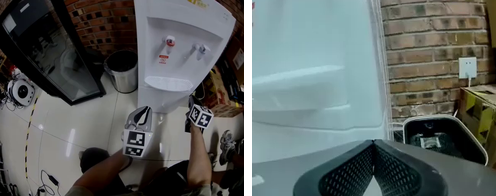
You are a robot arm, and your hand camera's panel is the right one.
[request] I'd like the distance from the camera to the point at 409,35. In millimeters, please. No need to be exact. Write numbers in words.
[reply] Four hundred forty-seven millimetres
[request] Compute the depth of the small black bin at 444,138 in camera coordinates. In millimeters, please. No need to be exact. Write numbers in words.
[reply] Four hundred nineteen millimetres
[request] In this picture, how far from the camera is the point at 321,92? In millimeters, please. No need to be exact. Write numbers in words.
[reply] One hundred sixteen millimetres
